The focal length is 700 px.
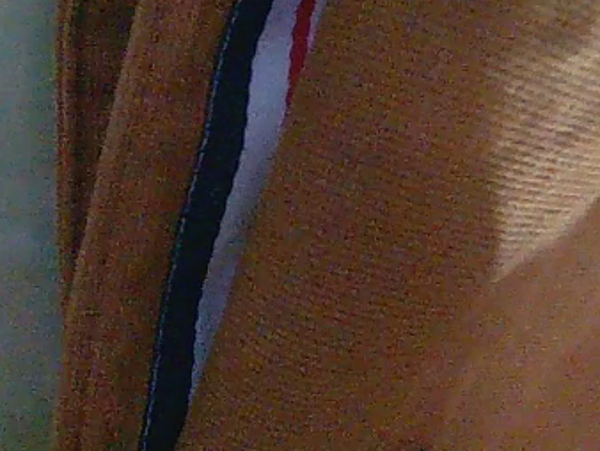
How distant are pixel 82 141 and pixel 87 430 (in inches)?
1.37

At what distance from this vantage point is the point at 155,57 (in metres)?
0.066

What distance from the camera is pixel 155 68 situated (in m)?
0.066

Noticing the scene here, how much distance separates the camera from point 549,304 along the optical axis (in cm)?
11.8

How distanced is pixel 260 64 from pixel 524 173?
0.031 metres

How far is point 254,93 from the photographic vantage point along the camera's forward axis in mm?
70

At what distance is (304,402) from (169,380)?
0.049ft

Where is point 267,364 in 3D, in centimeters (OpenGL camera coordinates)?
(-0.4, -1.5, -7.4)

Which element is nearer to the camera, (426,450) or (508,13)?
(508,13)

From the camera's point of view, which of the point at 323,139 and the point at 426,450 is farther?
the point at 426,450

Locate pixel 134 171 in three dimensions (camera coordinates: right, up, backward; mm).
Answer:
(-16, 5, -68)

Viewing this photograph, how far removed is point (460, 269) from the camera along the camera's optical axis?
7.9cm

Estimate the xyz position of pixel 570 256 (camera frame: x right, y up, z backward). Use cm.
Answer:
(4.4, -0.5, -11.7)

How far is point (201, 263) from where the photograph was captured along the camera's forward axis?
73mm

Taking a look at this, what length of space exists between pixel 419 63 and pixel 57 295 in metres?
0.055

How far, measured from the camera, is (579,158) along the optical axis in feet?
0.271

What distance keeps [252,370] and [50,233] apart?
3.4cm

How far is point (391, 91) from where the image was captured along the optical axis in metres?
0.069

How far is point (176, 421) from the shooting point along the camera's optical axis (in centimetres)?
7.6

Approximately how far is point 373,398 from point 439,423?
19mm
